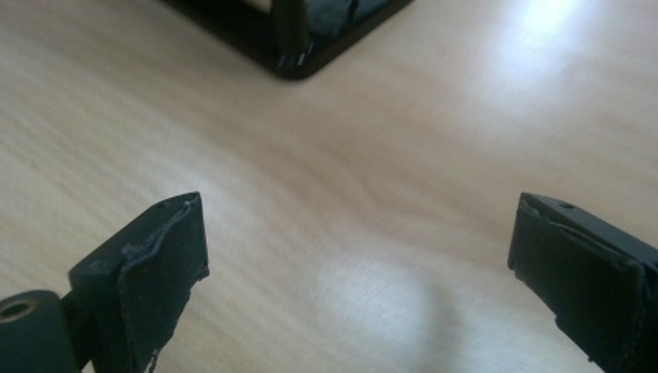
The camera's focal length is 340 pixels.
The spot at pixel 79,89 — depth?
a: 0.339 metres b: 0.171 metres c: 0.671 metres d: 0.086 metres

b

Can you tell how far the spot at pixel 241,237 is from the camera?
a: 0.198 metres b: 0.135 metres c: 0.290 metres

b

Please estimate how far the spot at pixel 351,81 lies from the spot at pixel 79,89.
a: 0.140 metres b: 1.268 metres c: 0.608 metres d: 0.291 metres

a

